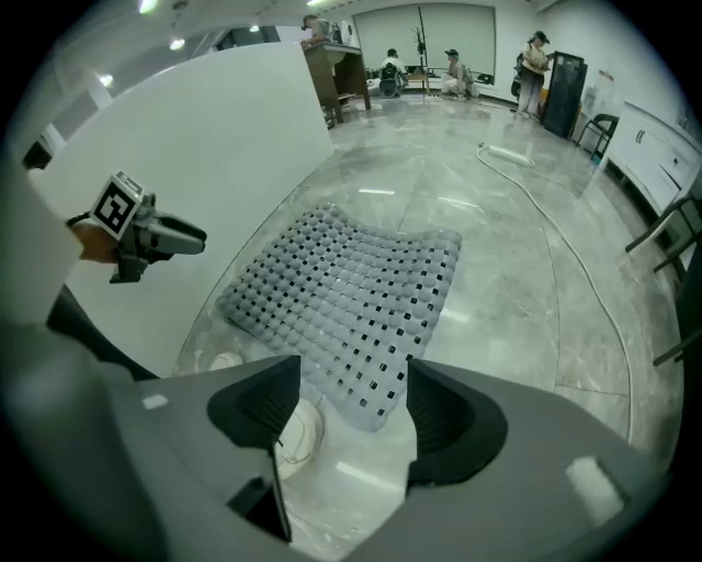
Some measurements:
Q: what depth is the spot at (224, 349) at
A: Roughly 31.7cm
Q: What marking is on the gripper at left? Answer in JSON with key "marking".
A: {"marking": "a black and white square fiducial-style marker"}
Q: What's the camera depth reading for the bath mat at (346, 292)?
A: Roughly 32.2cm
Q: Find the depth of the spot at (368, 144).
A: Roughly 73.4cm
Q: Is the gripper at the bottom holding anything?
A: No, its jaws are open and appear to be empty.
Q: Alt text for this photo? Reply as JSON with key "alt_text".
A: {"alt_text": "Fisheye view from a gripper over a shiny tiled floor, with a grey mat below, a second gripper at left and people in the background."}
